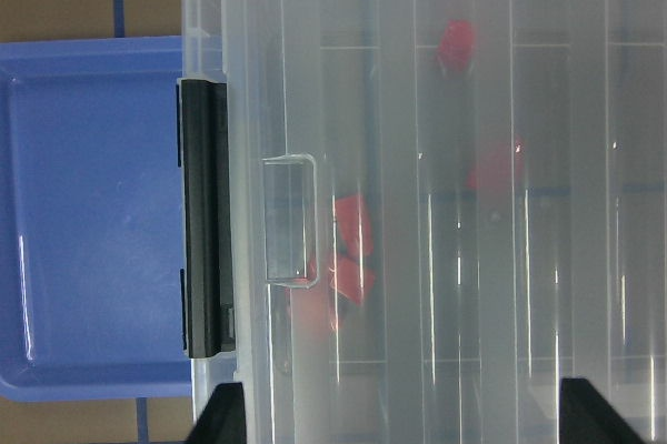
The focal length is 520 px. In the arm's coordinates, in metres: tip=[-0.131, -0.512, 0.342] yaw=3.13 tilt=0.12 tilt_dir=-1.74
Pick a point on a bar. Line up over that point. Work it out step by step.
Bar: at (206, 226)
Spot straight below the gripper: (368, 266)
Gap right in the image ≈ -0.105 m
Gap up in the image ≈ 0.047 m
Image right, in the arm's axes = (cos(yaw), sin(yaw)) = (cos(3.13), sin(3.13)) = (-1.000, 0.012)
Image up, in the arm's axes = (-sin(yaw), cos(yaw)) = (-0.012, -1.000)
Move = gap right × image right + gap up × image up = -0.105 × (-1.000, 0.012) + 0.047 × (-0.012, -1.000) = (0.104, -0.048) m
Goal = tip + move = (-0.131, -0.512) + (0.104, -0.048) = (-0.027, -0.560) m
Length of the move = √(0.104² + (-0.048)²) = 0.115 m
Already lined up (within 0.02 m)? 0.115 ≥ 0.02, so no
